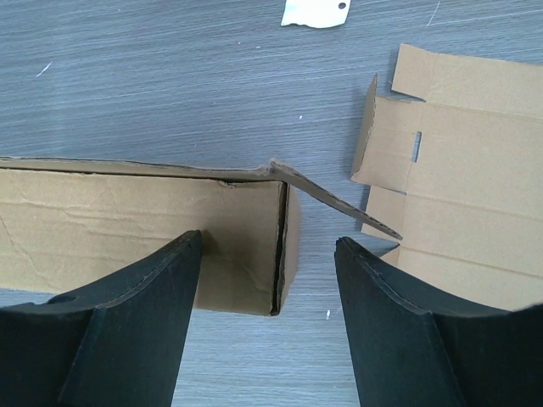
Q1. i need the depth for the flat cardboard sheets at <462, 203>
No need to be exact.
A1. 0.30 m

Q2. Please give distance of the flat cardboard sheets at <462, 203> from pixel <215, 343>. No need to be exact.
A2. 0.27 m

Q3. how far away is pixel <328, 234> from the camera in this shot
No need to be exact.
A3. 0.32 m

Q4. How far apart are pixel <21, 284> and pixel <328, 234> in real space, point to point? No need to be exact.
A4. 0.24 m

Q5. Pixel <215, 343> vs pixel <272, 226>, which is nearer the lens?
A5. pixel <272, 226>

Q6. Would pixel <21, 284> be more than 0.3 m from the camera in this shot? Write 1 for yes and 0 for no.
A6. 0

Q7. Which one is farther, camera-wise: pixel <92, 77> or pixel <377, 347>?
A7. pixel <92, 77>

